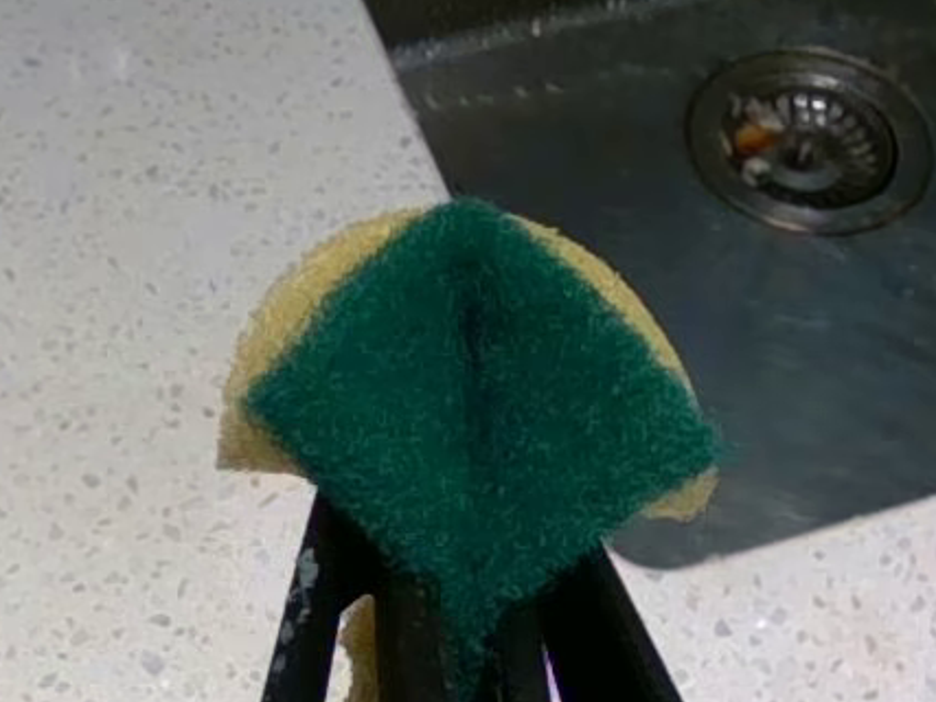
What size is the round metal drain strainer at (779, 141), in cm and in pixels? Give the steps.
True size ≈ 11.9 cm
Edge pixels: (689, 141), (928, 141)
Size in the image = 928 − 689 = 239 px
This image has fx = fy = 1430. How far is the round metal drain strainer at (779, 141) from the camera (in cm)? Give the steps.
Distance from the camera = focal length × true size ÷ size in the image = 1430 × 11.9 ÷ 239 = 71.2 cm
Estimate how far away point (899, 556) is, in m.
0.34
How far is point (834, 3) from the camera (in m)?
0.74
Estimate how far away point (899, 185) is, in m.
0.69
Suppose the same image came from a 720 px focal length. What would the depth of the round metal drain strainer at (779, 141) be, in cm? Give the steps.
Distance from the camera = focal length × true size ÷ size in the image = 720 × 11.9 ÷ 239 = 35.8 cm
